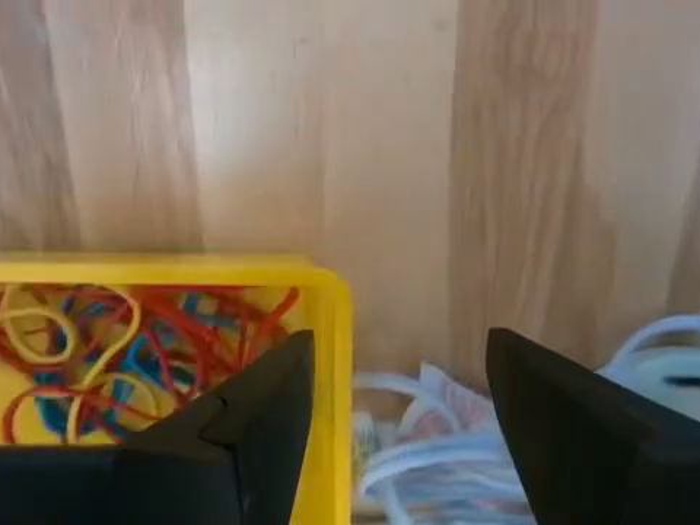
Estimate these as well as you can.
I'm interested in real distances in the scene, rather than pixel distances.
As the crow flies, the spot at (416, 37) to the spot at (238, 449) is 13.9 cm.
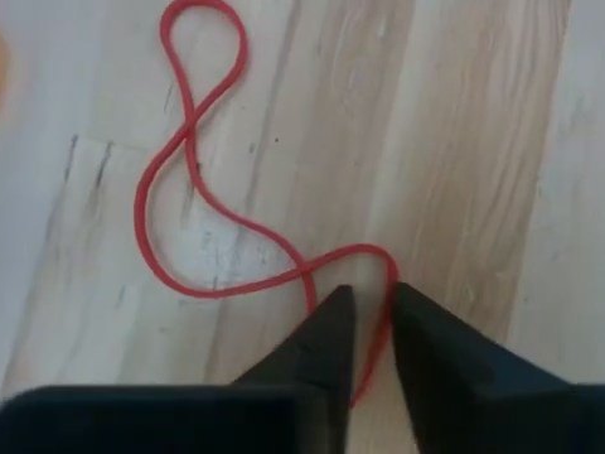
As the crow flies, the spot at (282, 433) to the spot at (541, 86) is 11.1 cm.
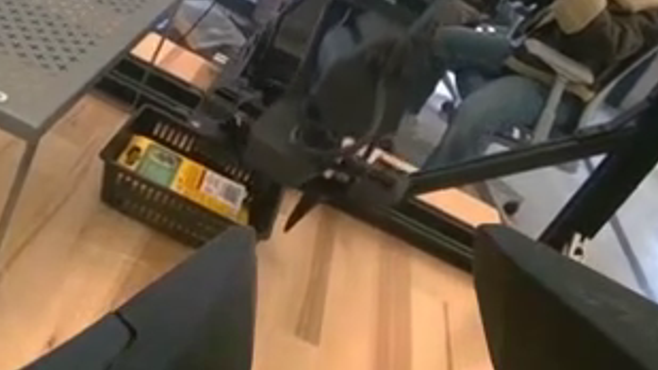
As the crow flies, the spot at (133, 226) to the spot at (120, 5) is 18.7 cm.
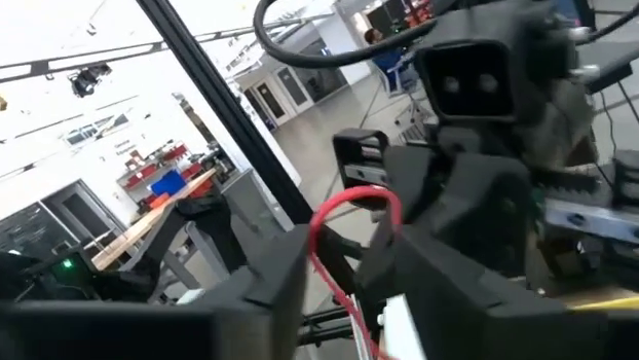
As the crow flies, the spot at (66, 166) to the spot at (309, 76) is 385.5 cm.
